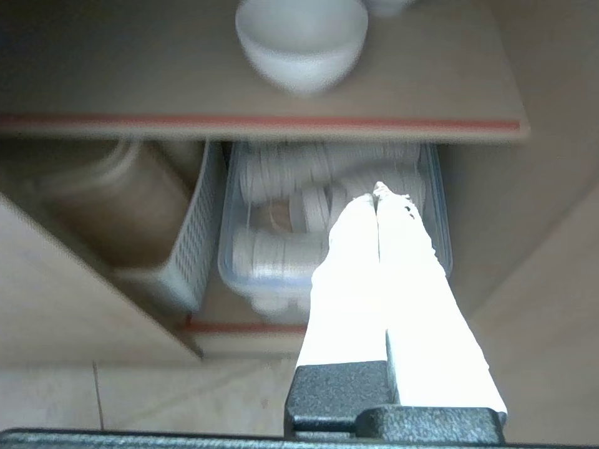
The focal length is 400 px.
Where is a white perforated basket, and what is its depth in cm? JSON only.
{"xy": [173, 282], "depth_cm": 55.9}
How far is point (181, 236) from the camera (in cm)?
54.8
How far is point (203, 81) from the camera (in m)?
0.39
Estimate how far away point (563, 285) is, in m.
0.30
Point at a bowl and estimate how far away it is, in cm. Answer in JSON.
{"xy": [301, 35], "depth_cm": 39.4}
